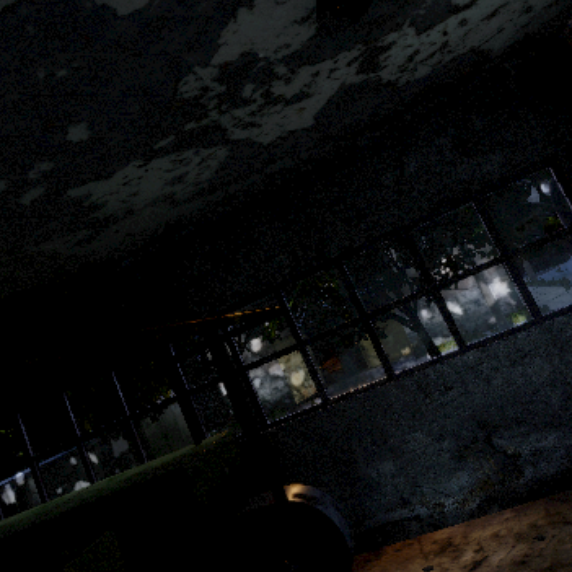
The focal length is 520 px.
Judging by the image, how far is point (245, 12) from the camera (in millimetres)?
4619

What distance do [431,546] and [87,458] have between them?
6977 millimetres

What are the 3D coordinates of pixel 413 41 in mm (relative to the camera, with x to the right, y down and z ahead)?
(1601, -3182, 6805)

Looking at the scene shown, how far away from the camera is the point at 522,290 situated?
929 cm

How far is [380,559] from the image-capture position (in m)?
9.31

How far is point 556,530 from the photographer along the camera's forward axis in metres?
8.12

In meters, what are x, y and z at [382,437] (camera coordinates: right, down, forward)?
(1.66, 2.71, 9.72)

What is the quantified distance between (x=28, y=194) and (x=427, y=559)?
318 inches

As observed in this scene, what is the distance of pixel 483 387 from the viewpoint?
9376 millimetres

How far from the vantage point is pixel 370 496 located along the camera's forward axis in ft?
32.1

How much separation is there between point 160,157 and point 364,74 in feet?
9.79

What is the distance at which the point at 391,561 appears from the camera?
910cm

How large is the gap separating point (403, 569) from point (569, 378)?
13.5ft

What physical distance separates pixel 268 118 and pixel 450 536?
7403 mm

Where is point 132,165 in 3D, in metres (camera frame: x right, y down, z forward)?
(-2.03, -1.58, 6.59)

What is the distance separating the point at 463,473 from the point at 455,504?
561mm

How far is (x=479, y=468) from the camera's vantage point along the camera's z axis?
9.40 m

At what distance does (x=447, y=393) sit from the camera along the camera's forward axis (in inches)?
374
